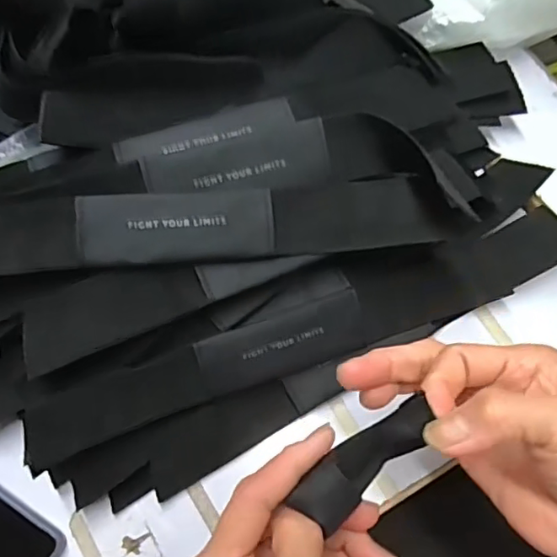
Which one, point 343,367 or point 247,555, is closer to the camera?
point 247,555

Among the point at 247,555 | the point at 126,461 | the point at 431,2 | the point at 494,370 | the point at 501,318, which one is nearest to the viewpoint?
the point at 247,555

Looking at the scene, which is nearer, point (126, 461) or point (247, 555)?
point (247, 555)

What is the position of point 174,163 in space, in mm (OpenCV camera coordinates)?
(-58, -63, 319)

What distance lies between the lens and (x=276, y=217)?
320 millimetres

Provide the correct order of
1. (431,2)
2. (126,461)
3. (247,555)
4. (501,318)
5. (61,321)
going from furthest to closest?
(501,318), (431,2), (126,461), (61,321), (247,555)

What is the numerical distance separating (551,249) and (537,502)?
18.5 cm

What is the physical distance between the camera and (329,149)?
0.327 m

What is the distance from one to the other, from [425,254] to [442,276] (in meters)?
0.019

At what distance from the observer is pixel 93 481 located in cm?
32.1

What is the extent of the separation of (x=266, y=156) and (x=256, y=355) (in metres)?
0.114

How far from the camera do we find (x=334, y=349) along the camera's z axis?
0.348 m

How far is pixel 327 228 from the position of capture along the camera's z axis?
1.088ft

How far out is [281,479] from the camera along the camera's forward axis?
0.742 feet

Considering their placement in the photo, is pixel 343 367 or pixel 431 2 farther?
pixel 431 2

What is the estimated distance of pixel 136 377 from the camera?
32.3 centimetres

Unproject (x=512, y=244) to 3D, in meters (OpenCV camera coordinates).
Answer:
(0.155, -0.021, 0.380)

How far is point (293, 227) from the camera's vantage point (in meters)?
0.325

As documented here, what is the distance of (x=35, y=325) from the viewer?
11.30 inches

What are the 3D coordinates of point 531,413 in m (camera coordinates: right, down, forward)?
(0.097, 0.052, 0.214)

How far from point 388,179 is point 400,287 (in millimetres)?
74

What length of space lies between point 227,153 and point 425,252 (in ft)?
0.488
